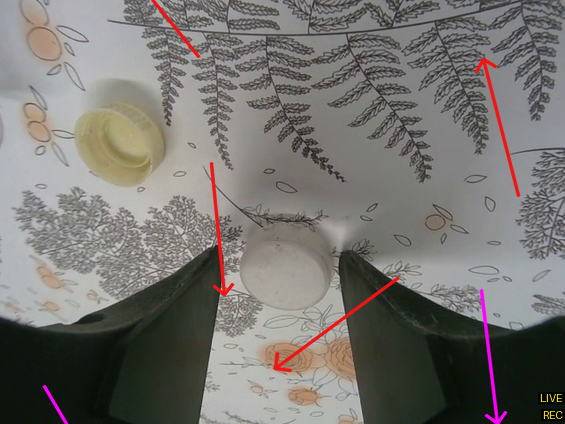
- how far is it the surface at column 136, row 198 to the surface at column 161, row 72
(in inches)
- 2.3 inches
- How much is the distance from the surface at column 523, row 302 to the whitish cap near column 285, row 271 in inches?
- 4.0 inches
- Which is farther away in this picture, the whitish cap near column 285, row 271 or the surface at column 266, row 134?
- The whitish cap near column 285, row 271
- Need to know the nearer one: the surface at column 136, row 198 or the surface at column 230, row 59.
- The surface at column 230, row 59
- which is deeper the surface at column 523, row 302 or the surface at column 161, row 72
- The surface at column 523, row 302
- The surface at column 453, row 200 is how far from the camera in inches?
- 5.0 inches
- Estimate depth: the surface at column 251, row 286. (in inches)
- 6.1 inches
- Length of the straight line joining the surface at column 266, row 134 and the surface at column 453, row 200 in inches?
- 2.9 inches
